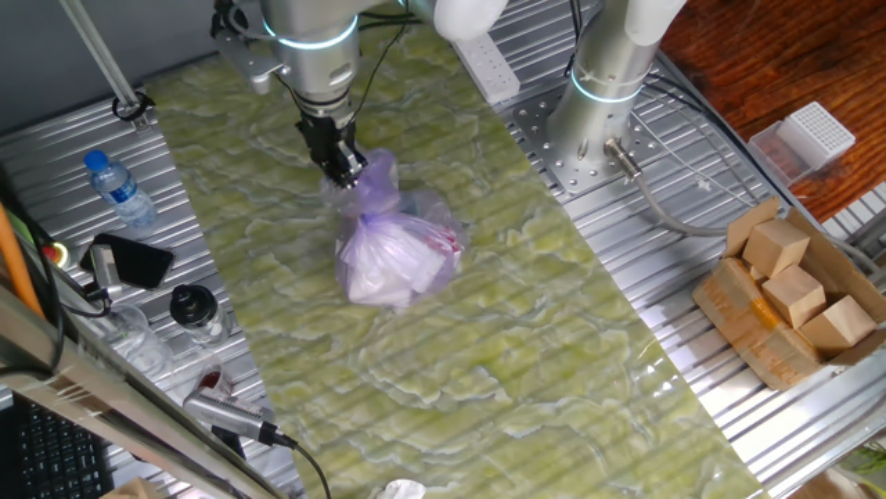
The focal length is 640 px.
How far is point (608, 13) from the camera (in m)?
0.95
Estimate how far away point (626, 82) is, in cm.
104.0
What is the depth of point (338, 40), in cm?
68.7
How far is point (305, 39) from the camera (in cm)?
66.3
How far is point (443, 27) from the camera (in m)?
0.63
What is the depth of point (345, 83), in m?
0.74
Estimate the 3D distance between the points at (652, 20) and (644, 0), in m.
0.05
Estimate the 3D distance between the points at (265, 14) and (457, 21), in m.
0.20
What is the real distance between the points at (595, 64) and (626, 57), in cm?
5.2
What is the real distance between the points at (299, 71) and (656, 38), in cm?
56.8
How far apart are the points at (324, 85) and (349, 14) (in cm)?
8.9
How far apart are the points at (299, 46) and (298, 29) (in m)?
0.03
